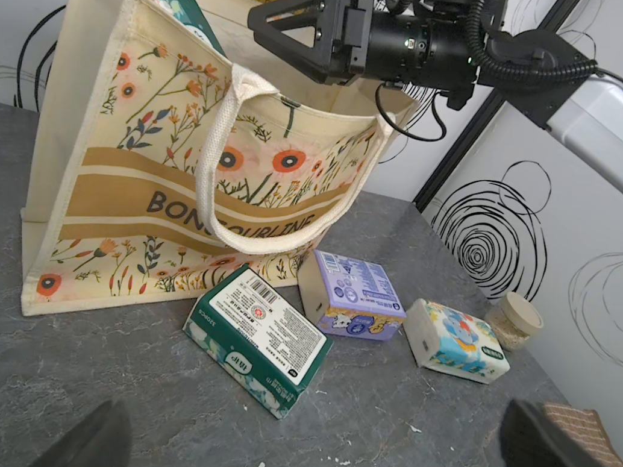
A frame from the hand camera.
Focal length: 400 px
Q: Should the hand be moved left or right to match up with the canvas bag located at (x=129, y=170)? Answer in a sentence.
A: To reach the canvas bag located at (x=129, y=170), the hand has to go left.
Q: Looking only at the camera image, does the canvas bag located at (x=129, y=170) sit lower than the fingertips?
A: No.
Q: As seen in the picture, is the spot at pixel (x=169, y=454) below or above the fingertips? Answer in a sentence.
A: In the picture, the spot at pixel (x=169, y=454) is below the fingertips.
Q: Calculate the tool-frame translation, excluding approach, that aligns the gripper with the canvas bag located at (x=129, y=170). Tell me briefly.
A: You'd move 165mm left and 62mm down.
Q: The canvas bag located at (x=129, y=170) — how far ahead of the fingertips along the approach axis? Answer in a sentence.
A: Only counting the approach direction, the canvas bag located at (x=129, y=170) is forward of the fingertip plane by 263mm.
